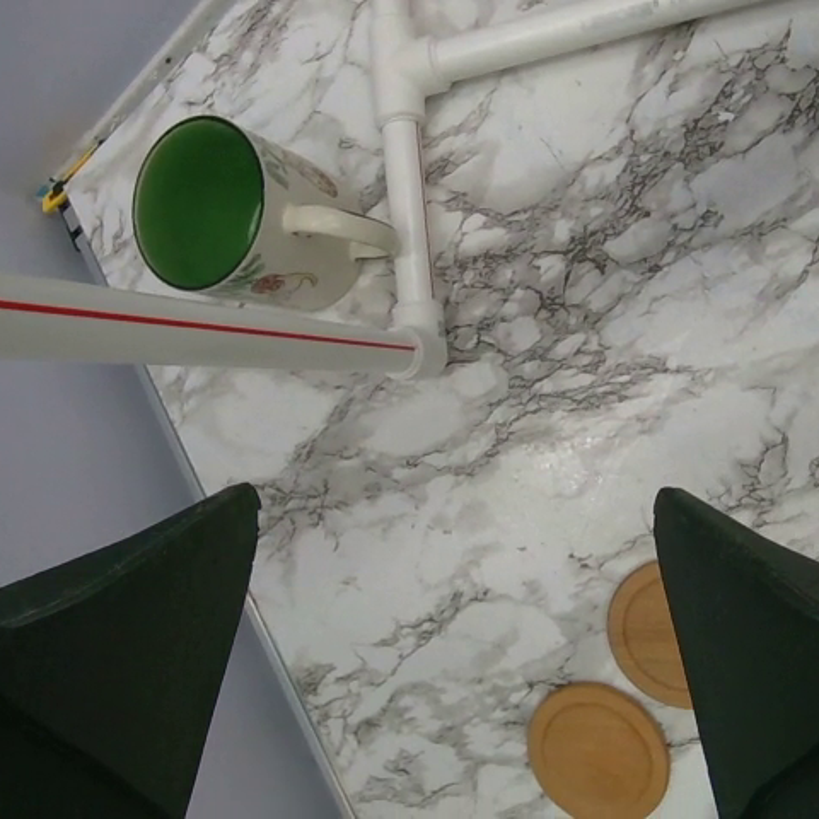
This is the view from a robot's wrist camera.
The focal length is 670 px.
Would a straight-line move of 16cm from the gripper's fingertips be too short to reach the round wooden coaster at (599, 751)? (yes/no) Yes
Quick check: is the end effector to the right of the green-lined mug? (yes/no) Yes
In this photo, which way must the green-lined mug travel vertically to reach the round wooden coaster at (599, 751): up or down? Down
